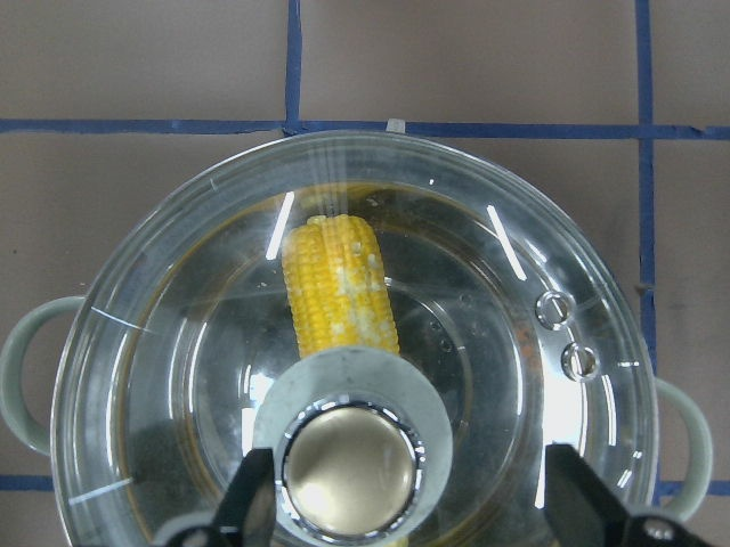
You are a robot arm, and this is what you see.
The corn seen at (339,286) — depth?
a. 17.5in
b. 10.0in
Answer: b
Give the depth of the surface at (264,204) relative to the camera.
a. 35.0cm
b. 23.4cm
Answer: b
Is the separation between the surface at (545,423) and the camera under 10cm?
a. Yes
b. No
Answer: b
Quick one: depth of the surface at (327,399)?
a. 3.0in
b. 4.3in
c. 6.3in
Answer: c
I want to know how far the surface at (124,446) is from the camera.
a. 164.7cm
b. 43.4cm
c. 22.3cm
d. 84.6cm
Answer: c
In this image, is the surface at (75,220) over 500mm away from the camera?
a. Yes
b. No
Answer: b
